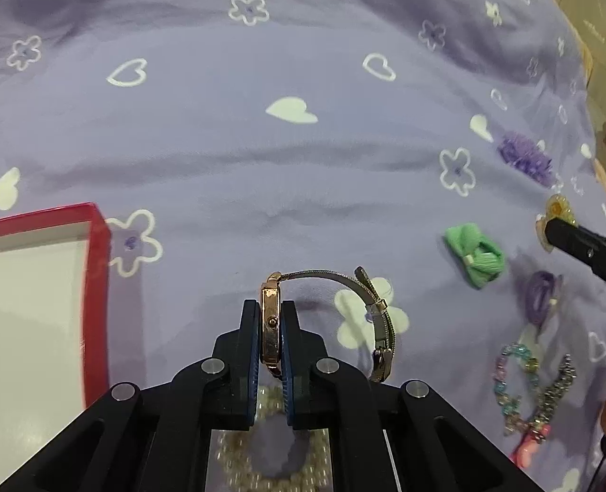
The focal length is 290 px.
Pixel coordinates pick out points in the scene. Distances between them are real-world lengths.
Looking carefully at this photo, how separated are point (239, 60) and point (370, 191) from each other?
0.16 m

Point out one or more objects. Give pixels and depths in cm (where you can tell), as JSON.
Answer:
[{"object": "rose-gold watch", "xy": [270, 326], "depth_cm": 10.9}, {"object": "pearl bracelet", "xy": [267, 469]}, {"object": "beaded bracelet", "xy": [513, 378]}, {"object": "red tray", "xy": [99, 255], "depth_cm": 12.5}]

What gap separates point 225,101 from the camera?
0.630 ft

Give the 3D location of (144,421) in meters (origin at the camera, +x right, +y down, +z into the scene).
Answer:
(-0.040, 0.048, 0.059)

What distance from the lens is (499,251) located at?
181mm

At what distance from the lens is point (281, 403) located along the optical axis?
0.12 m

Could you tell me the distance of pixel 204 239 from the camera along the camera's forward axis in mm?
155

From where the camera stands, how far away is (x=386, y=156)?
202mm

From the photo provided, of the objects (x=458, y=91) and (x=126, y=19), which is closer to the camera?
(x=126, y=19)

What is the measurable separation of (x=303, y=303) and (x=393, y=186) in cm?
10.3

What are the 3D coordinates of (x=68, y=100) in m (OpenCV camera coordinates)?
(-0.192, -0.122, 0.162)

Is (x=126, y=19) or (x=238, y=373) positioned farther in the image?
(x=126, y=19)

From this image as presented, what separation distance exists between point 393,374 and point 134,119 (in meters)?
0.23

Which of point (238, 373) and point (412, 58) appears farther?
point (412, 58)

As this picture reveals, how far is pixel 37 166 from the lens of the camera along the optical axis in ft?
0.49

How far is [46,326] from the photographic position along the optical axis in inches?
4.41

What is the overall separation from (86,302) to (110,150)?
11.6 cm

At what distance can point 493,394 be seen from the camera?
0.14m
